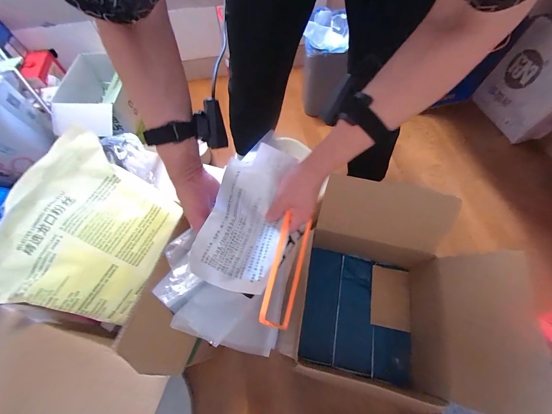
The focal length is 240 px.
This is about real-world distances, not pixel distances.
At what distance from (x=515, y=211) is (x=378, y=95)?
3.498ft

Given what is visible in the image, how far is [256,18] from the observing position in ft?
1.550

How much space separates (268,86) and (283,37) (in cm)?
9.9

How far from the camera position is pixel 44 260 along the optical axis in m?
0.392

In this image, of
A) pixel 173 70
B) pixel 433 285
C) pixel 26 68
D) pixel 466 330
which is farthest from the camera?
pixel 26 68

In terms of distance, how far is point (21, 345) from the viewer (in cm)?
46.3

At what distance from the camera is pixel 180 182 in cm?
35.5

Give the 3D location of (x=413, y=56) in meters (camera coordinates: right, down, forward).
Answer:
(0.143, -0.157, 0.253)

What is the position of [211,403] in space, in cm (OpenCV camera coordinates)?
(-16.3, 49.5, 61.1)

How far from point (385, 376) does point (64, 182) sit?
29.04 inches

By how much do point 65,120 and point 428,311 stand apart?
4.113ft

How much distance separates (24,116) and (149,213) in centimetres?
75.9

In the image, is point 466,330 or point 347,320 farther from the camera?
point 347,320

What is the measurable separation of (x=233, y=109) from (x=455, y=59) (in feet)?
1.422

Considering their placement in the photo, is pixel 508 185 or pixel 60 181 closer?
pixel 60 181

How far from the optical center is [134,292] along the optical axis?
1.434 ft

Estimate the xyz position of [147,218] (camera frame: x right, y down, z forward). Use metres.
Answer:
(-0.232, 0.021, 0.438)

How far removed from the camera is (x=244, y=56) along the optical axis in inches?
20.06

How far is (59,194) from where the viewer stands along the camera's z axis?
1.327 ft

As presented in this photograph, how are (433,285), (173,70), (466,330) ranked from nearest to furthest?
(173,70), (466,330), (433,285)

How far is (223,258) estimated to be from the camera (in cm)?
33.6

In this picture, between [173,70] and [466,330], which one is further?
[466,330]

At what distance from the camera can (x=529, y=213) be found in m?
0.943
